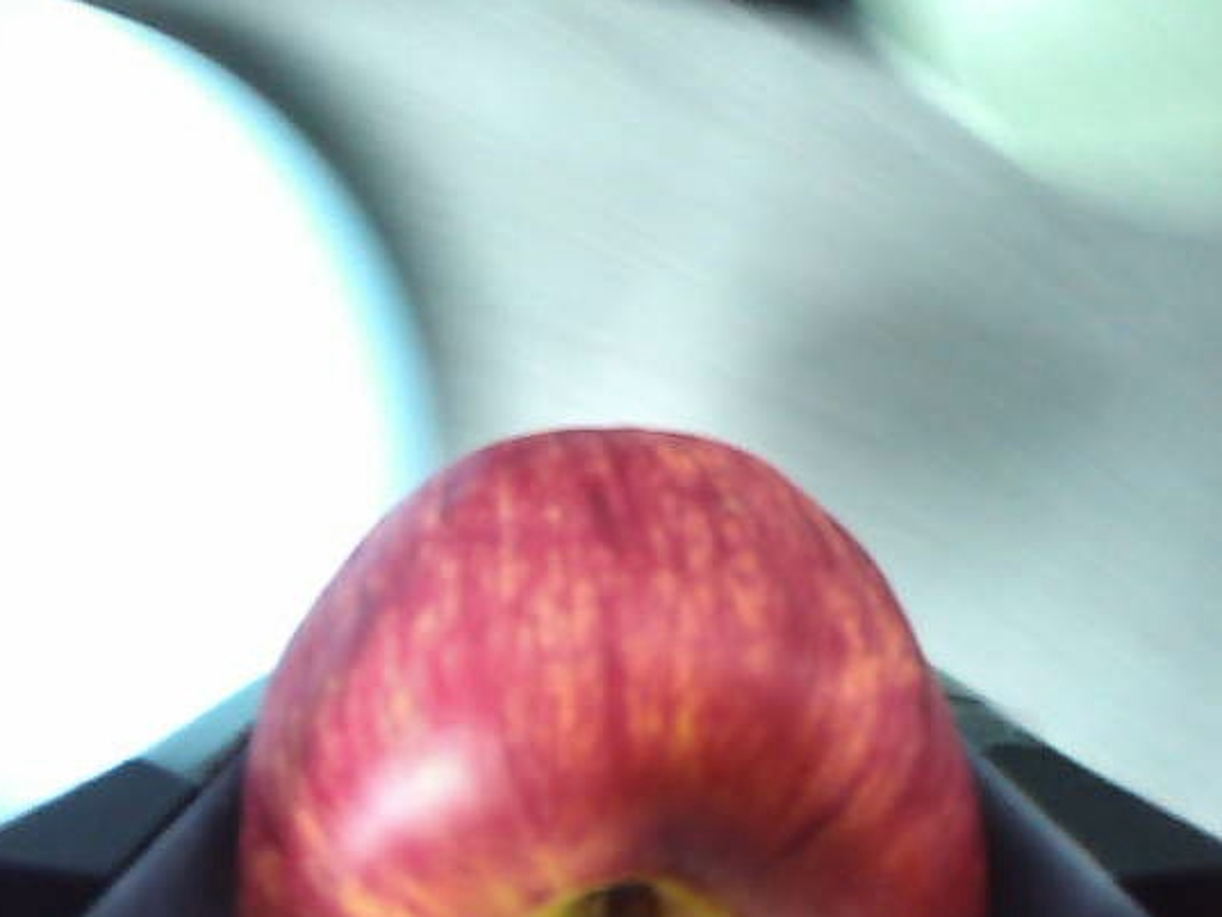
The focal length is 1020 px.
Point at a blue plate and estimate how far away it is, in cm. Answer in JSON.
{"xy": [87, 378], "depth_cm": 24.2}
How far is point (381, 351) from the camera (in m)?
0.231
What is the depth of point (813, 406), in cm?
21.5
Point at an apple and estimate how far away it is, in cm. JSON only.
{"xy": [608, 720], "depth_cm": 7.4}
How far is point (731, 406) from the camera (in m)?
0.218
